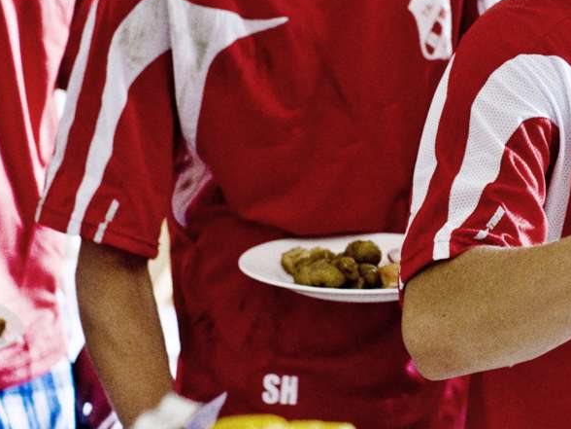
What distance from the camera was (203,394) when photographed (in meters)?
2.10

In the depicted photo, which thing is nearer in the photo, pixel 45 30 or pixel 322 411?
pixel 322 411

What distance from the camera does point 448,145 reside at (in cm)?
167

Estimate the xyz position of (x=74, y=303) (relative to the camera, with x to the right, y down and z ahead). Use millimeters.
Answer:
(-354, 150, 2842)

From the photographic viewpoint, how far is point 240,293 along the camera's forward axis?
2.06 meters

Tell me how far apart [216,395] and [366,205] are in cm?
30

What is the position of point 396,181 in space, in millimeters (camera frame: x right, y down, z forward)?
(139, -41, 2053)

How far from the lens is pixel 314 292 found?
72.0 inches

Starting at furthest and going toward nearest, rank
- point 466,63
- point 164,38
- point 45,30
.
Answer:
point 45,30, point 164,38, point 466,63

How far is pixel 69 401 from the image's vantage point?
2.57 m

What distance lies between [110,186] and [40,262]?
0.52 metres

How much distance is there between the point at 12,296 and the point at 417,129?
0.74 metres

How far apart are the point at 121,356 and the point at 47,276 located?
19.2 inches

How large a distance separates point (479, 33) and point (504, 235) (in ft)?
0.76

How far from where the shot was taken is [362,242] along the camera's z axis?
6.44 ft

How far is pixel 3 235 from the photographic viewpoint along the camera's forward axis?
2.45m

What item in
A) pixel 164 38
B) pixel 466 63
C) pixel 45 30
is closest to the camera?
pixel 466 63

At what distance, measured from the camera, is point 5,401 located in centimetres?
245

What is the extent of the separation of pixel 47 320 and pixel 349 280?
756 mm

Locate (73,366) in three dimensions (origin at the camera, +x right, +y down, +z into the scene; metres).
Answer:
(-0.33, 0.24, 2.63)

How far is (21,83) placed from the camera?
7.84ft

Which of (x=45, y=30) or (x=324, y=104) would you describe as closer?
(x=324, y=104)
